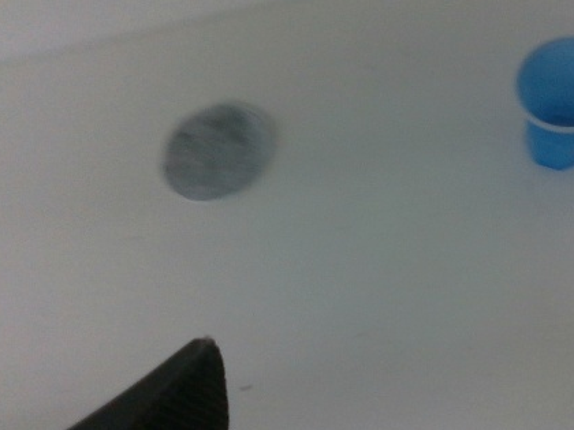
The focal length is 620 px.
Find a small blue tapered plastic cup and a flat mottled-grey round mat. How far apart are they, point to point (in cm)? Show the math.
Small blue tapered plastic cup: pixel (569, 100), depth ≈ 43.9 cm
Flat mottled-grey round mat: pixel (216, 150), depth ≈ 52.4 cm
Gap across the image ≈ 27.2 cm
Depth gap = 52.4 − 43.9 = 8.5 cm
Straight-line distance = √(gap across the image² + depth gap²) = √(27.2² + 8.5²) = 28.5 cm
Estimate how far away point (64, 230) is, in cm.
52.1
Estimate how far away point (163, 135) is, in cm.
54.4
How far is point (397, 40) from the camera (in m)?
0.538
